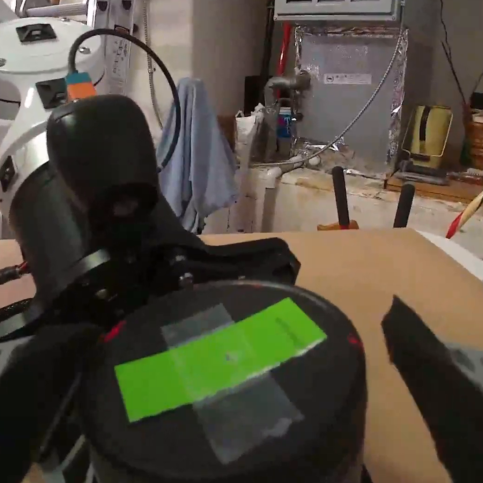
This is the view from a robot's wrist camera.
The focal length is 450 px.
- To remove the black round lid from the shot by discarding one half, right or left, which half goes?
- Left
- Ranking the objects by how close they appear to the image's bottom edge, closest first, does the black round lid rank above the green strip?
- Yes
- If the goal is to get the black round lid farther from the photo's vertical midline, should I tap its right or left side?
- Right
